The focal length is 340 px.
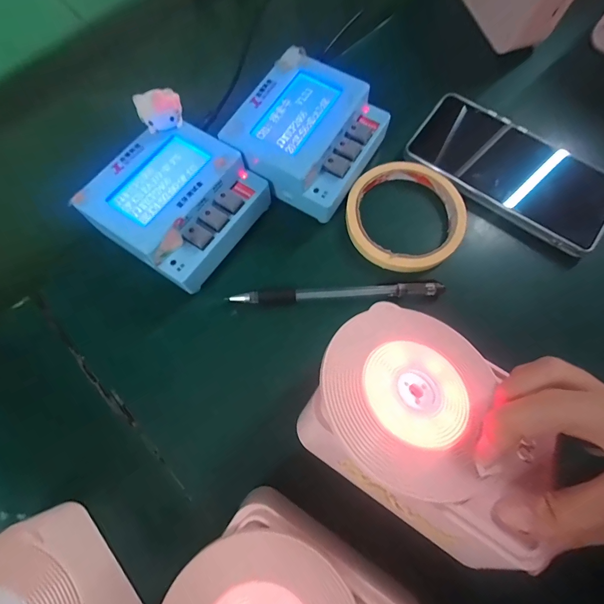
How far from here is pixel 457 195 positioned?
0.912 ft

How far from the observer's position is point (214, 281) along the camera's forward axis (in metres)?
0.266

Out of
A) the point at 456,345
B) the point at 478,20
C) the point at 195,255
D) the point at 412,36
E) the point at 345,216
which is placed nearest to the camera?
the point at 456,345

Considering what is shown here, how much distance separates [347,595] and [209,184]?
0.835 ft

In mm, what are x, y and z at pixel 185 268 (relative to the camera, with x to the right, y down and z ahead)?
(-81, -24, 238)

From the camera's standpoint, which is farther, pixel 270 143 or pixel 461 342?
pixel 270 143

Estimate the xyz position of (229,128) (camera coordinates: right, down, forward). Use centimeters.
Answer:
(-5.3, -12.8, 25.3)

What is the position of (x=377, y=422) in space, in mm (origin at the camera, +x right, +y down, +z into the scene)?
(37, 59, 167)

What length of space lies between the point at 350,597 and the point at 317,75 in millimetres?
339

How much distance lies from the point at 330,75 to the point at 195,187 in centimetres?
14.0

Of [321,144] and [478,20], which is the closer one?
[321,144]

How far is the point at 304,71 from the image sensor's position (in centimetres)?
27.0

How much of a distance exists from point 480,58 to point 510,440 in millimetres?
355

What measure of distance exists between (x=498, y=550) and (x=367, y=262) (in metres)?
0.189

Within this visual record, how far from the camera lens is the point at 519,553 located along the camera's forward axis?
15.2cm

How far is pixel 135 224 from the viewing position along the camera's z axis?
23.3 cm

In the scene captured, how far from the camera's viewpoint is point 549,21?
304 mm

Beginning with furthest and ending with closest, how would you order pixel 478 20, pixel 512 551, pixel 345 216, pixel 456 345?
pixel 478 20, pixel 345 216, pixel 456 345, pixel 512 551

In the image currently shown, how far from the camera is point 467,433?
0.565ft

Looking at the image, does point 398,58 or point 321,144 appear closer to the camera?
point 321,144

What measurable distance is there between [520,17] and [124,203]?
366 mm

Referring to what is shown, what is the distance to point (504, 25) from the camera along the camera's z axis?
314 millimetres

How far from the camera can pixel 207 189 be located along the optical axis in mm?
240
